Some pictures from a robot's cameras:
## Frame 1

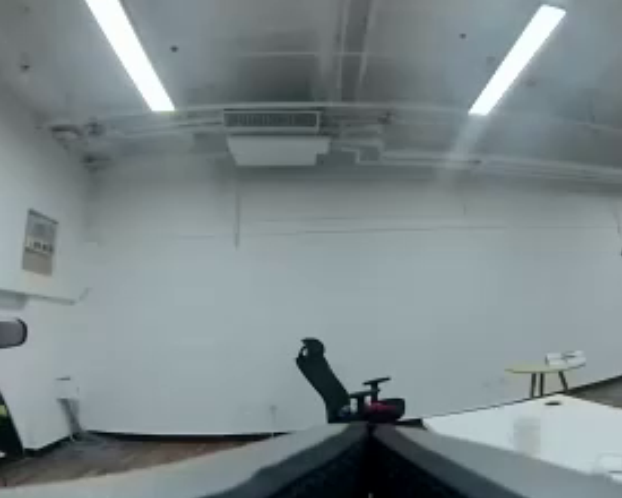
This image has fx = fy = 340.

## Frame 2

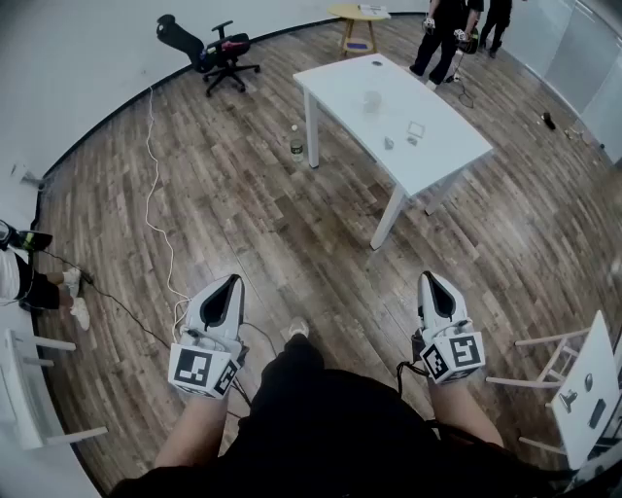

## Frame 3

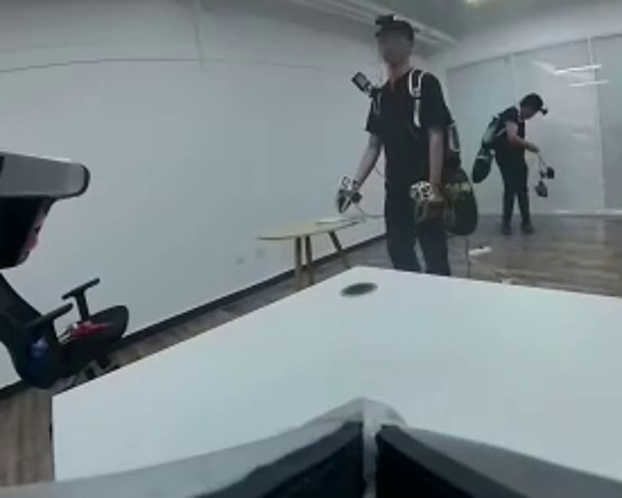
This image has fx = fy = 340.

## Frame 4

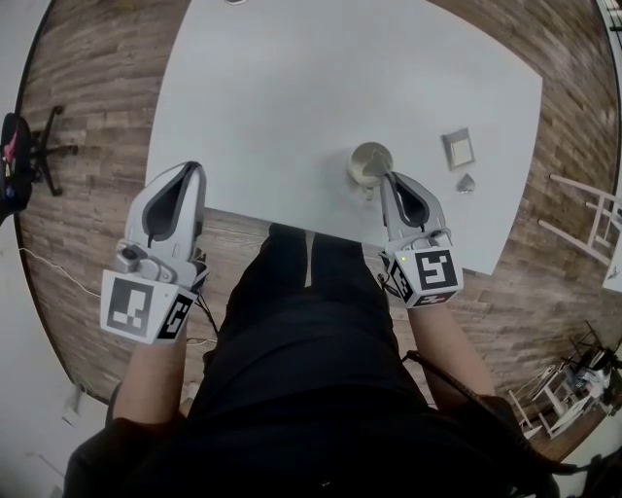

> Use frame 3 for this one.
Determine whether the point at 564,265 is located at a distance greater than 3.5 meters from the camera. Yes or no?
no
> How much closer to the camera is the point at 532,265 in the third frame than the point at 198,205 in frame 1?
1.21 meters
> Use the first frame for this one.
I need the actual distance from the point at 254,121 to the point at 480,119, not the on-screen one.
2.55 meters
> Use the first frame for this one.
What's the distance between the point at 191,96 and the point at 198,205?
1.06 meters
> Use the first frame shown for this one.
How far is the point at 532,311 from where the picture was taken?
3.21 meters
